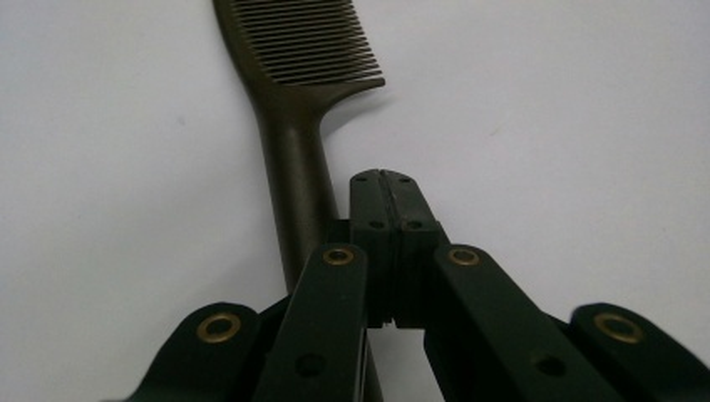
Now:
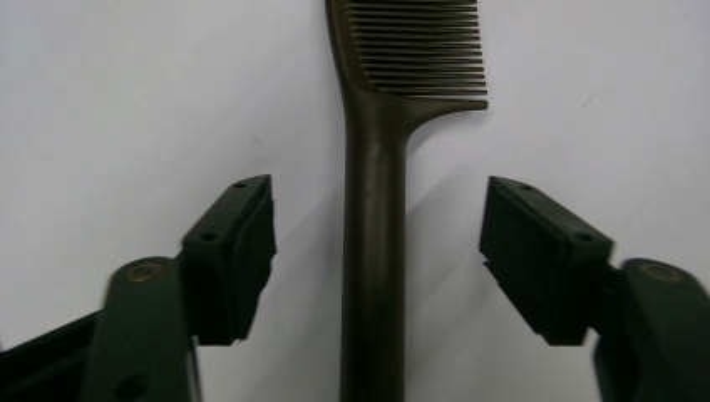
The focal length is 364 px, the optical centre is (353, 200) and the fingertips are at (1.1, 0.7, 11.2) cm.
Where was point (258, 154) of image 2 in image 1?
[185, 134]
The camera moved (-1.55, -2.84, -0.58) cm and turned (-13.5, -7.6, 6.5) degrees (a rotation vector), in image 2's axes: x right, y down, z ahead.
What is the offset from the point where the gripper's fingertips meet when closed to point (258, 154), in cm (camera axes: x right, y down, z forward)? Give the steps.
Same point in image 1: (185, 134)
Lens distortion: small
Corrected for the turn = (185, 134) rotated by (13.5, 7.6, -6.5) degrees = (220, 64)
Disparity in y = 64 - 154 = -90 px
Pixels from centre = 64 - 200 = -136 px
Depth = (focal length · move down - pixels from centre · move ahead) / disparity = (364 · (-2.84) - (-136) · (-0.58)) / (-90) = (-1033.76 - 78.88) / (-90) = -1112.64 / (-90) = 12.4 cm
Right of the camera = (x - centre x) · depth / focal length = (258 - 353) · 12.4 / 364 = -3.2 cm
Down from the camera = (y - centre y) · depth / focal length = (154 - 200) · 12.4 / 364 = -1.6 cm
Offset = (right, down, depth) - fingertips = (-3.2, -1.6, 12.4) - (1.1, 0.7, 11.2) = (-4.3, -2.3, 1.2) cm
Would the fingertips close on that exact spot? no
